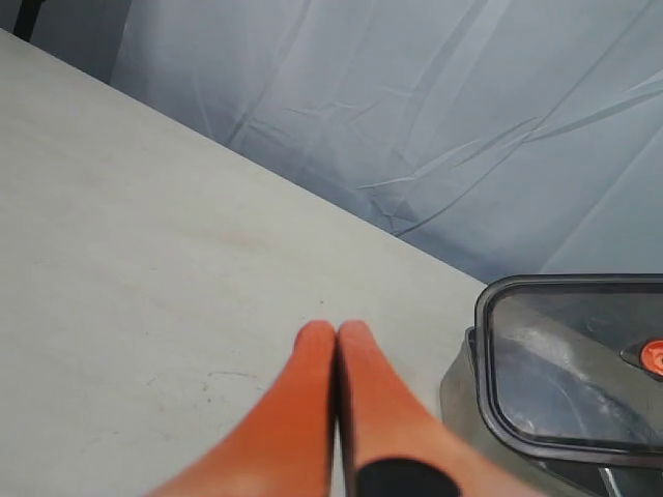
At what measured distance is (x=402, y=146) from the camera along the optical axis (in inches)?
28.16

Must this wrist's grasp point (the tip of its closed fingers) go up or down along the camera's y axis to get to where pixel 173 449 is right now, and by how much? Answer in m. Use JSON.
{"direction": "down", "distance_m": 0.097}

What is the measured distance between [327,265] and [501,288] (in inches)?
7.86

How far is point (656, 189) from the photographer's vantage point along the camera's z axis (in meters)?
0.712

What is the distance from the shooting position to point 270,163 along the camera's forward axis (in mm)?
740

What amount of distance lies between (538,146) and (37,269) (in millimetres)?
611

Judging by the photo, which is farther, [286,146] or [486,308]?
[286,146]

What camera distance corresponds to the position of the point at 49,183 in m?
0.433

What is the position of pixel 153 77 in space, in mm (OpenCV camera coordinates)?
(-240, -202, 700)

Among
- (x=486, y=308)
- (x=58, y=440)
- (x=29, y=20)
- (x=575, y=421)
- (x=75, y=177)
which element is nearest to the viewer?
(x=58, y=440)

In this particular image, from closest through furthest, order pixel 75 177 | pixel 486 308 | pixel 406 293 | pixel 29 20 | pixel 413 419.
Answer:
1. pixel 413 419
2. pixel 486 308
3. pixel 75 177
4. pixel 406 293
5. pixel 29 20

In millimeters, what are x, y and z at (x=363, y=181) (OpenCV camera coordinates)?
(48, -64, 743)

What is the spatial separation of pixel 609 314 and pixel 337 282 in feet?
0.829

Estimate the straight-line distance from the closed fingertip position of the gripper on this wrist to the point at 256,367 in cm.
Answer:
27.6

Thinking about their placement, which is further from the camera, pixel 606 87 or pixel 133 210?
pixel 606 87

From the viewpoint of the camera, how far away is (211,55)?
683 millimetres

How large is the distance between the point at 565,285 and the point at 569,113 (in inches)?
14.50

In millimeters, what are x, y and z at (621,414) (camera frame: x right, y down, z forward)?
(194, 126, 343)

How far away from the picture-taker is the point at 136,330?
351 millimetres

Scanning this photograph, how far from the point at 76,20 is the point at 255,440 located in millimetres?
749

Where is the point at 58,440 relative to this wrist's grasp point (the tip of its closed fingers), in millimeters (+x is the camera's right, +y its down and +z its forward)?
(-143, 80, 149)

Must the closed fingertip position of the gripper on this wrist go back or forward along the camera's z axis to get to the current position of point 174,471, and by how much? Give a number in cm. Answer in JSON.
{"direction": "forward", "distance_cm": 16.7}

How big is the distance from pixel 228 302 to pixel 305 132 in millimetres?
357

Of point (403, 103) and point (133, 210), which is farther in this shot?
point (403, 103)

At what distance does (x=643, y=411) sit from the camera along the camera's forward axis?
1.112 feet

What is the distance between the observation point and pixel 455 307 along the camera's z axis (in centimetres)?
62.8

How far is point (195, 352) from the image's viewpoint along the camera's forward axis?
362 mm
